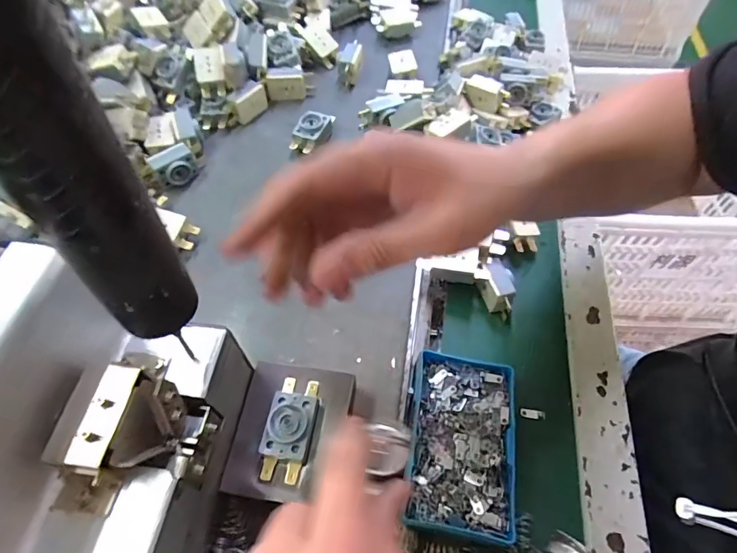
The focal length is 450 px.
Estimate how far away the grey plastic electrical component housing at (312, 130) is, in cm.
44.4
